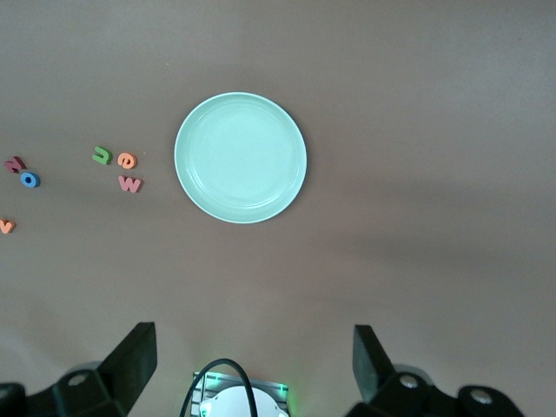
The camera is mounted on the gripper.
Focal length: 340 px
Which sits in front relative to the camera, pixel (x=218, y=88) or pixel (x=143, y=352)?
Pixel (x=143, y=352).

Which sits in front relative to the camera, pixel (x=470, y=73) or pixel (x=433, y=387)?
Pixel (x=433, y=387).

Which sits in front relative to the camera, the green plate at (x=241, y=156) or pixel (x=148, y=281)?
The green plate at (x=241, y=156).

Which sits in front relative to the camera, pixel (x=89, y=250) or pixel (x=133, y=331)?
Pixel (x=133, y=331).

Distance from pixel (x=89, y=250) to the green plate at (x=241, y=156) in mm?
About 329 mm.

